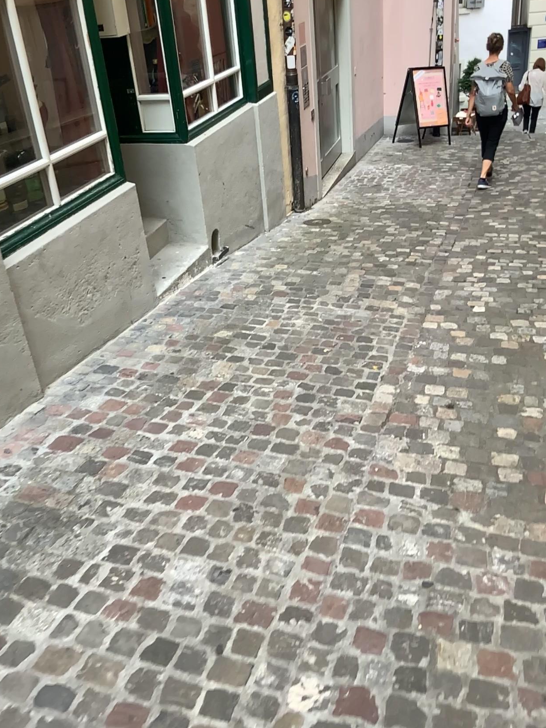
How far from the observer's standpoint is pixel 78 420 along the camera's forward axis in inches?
118

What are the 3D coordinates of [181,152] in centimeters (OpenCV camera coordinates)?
(-62, -144, 473)

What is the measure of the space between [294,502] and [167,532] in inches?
17.5

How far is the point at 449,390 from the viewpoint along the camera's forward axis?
10.5ft

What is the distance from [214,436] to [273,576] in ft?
2.76

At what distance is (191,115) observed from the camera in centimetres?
484

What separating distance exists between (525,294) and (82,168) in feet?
8.78

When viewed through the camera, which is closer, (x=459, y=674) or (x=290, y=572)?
(x=459, y=674)

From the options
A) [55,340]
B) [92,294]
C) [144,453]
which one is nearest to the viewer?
[144,453]

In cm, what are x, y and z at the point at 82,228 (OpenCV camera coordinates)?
(-94, -67, 346)

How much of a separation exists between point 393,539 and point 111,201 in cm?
240

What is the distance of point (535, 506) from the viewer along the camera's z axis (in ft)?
7.83

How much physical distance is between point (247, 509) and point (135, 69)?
3277mm

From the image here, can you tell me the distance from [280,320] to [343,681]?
244cm

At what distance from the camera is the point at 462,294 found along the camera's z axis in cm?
430

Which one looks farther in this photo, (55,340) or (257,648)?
(55,340)

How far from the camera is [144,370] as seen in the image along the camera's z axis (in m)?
3.44

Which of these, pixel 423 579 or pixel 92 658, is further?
pixel 423 579

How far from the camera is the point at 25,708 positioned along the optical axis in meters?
1.74

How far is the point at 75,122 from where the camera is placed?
11.7 ft

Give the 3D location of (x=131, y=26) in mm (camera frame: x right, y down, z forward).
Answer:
(-891, -2128, 4369)

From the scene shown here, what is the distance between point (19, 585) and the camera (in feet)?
6.90

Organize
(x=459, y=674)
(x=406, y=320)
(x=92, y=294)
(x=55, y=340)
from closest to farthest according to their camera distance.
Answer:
(x=459, y=674)
(x=55, y=340)
(x=92, y=294)
(x=406, y=320)
